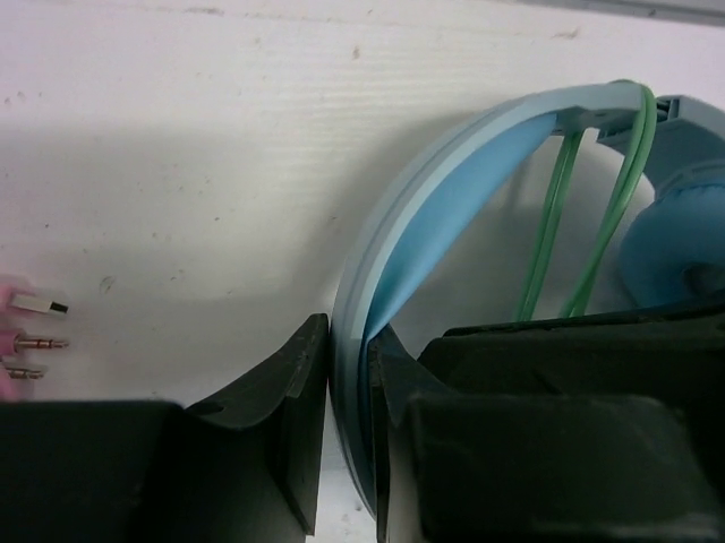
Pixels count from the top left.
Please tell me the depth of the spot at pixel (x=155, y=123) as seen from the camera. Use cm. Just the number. 15.6
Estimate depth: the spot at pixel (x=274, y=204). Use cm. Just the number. 16.9
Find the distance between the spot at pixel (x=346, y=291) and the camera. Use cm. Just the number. 12.2
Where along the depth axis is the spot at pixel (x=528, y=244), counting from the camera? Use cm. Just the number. 19.8
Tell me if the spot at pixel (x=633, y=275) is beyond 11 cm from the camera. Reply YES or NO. YES
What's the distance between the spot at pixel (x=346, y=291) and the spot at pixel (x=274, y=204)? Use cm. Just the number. 6.3
